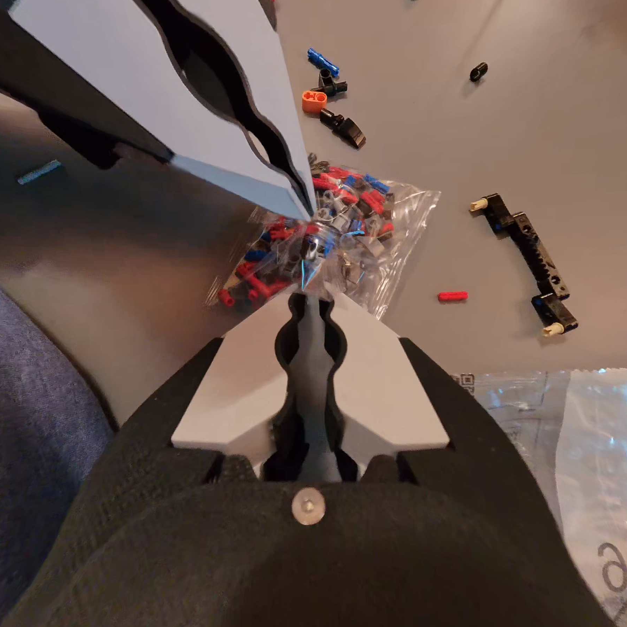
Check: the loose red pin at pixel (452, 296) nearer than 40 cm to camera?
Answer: yes
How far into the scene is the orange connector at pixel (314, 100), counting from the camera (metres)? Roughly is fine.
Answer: 0.17 m
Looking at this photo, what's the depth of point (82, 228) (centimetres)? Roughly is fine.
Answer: 16 cm
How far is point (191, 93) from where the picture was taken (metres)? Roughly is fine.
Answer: 0.09 m
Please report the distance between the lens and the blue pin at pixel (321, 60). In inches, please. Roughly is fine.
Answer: 7 in
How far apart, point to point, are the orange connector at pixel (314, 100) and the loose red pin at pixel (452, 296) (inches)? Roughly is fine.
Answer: 6 in
